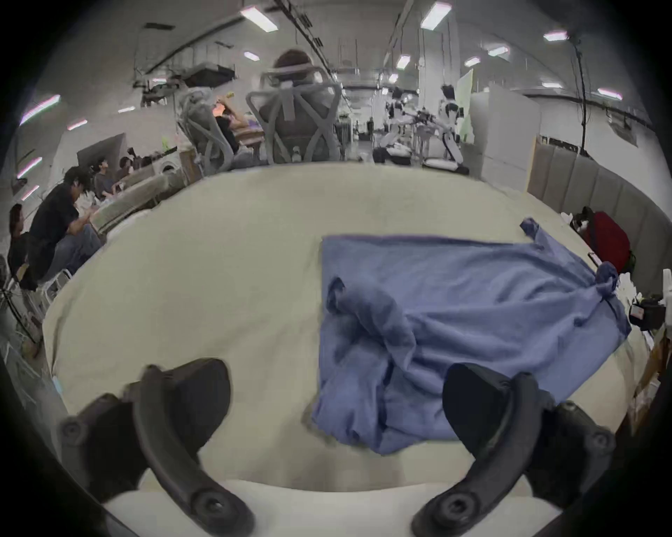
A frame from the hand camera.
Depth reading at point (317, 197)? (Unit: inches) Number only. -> 18.3
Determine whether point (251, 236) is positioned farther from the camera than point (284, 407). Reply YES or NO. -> YES
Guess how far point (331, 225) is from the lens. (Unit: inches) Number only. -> 13.4
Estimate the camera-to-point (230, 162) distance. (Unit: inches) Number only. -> 46.8
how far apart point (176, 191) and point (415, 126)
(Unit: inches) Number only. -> 141.7
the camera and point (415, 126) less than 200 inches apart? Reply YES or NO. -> YES
